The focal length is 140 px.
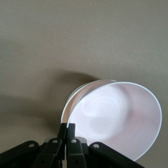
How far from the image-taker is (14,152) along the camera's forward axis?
99mm

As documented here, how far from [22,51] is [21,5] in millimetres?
58

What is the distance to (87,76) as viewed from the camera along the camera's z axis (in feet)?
0.701

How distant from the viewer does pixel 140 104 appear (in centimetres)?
17.7

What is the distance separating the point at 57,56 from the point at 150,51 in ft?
0.506

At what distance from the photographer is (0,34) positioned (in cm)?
17.2

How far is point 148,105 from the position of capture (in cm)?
17.0

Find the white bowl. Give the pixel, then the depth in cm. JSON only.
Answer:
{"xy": [71, 101], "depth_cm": 18.3}

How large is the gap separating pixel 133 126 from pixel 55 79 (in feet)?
0.418

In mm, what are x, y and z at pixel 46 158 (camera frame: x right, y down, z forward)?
(-25, 50, 88)

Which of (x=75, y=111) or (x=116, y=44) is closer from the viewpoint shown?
(x=75, y=111)

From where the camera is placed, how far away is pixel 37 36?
0.184 meters

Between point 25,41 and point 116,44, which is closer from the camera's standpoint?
point 25,41

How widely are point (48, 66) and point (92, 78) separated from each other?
0.233 feet

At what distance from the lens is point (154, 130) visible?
0.164m

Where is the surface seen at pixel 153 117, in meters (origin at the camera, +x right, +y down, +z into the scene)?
(0.084, 0.040, 0.166)

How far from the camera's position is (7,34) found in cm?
17.4

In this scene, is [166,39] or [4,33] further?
[166,39]
